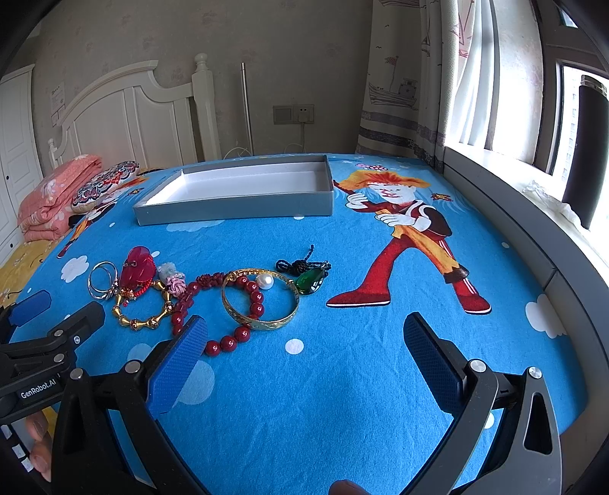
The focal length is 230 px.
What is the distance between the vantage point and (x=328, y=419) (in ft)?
0.363

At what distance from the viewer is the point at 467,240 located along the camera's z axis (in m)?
0.240

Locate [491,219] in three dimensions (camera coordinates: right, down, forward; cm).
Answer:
(28.5, -5.0, 27.6)

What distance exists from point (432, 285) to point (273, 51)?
1.045m

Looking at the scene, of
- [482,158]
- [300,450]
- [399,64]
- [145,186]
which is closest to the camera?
[300,450]

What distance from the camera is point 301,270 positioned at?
0.203 m

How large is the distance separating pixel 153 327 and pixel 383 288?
197mm

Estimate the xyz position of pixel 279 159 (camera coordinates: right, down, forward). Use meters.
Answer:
(-0.049, -0.169, 0.406)

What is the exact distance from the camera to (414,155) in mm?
582

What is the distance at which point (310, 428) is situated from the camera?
0.107 m

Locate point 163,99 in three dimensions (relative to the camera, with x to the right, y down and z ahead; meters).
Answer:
(-0.670, -0.712, 0.776)

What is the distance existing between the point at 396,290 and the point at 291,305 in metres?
0.089

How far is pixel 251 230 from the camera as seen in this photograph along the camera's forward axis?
268 millimetres

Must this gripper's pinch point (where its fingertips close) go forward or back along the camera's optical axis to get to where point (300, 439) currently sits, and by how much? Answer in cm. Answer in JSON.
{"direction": "back", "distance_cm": 2.8}

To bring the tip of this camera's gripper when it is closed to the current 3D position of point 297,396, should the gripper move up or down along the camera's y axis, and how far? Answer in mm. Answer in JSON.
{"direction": "down", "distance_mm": 52}

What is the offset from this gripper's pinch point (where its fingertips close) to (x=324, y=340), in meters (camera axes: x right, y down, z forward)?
(0.012, 0.025, 0.027)

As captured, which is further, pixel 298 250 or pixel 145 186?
pixel 145 186

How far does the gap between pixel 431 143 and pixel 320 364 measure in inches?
20.11

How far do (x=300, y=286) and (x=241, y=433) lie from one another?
0.397 ft

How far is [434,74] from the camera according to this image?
1.089ft

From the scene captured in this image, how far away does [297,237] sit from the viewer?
0.833 feet

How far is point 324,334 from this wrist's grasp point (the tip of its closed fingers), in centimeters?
4.0

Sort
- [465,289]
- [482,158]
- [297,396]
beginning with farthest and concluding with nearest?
1. [482,158]
2. [465,289]
3. [297,396]

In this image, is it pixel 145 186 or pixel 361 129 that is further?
pixel 361 129

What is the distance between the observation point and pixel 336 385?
0.423 feet

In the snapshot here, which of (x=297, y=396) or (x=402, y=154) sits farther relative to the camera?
(x=402, y=154)

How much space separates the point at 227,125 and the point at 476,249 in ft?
3.481
